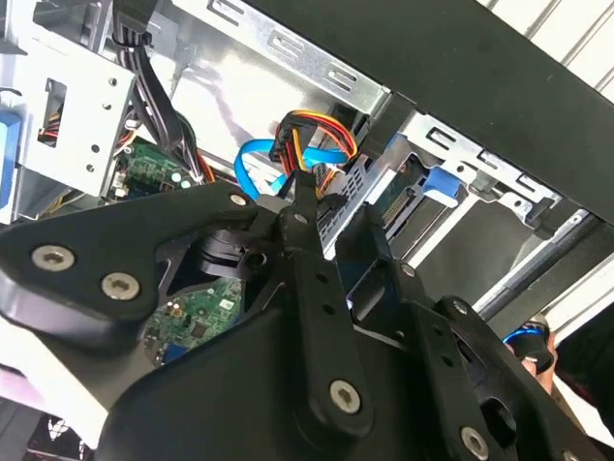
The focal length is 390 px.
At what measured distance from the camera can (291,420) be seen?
6.3 centimetres

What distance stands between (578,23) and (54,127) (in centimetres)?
34.6

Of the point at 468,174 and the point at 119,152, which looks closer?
the point at 468,174

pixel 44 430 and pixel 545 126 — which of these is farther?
pixel 44 430

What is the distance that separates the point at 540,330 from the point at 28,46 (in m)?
0.502

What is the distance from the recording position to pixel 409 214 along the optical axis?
0.617ft

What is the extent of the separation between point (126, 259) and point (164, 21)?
0.659ft

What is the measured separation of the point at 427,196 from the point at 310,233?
9.1 cm

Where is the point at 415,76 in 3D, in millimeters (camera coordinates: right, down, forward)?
(38, -54, 134)

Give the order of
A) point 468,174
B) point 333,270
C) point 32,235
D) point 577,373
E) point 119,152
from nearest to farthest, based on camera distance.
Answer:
point 32,235 < point 333,270 < point 468,174 < point 119,152 < point 577,373

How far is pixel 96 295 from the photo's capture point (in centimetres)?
6.3

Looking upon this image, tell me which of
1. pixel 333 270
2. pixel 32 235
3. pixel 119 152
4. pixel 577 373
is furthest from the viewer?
pixel 577 373

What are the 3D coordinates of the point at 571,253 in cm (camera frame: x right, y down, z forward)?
(12.2, 1.1, 17.6)

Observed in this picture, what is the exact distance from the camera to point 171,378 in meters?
0.060

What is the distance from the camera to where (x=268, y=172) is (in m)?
0.336

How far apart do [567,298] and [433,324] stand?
438 millimetres

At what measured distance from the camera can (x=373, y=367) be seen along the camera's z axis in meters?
0.082

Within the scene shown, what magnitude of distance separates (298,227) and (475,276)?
14.8 centimetres

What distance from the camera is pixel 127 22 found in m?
0.150

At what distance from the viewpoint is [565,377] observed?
828 millimetres

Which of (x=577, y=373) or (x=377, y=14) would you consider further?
(x=577, y=373)

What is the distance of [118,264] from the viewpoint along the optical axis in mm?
71

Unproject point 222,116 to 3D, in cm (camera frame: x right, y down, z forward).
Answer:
(-7.0, -9.3, 31.5)
